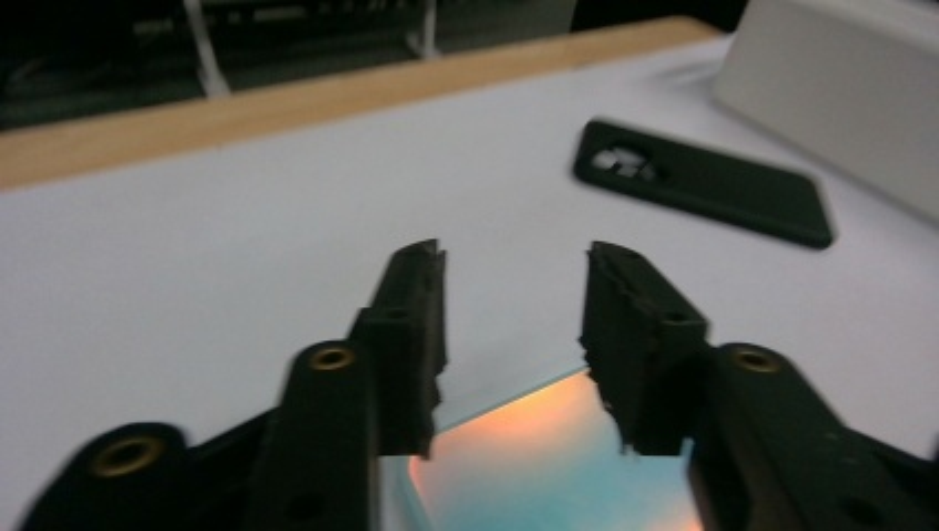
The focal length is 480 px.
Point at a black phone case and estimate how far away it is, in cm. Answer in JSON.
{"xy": [747, 193], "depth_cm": 30.9}
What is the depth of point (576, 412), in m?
0.200
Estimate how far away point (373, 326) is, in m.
0.077
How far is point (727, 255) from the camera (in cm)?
28.0
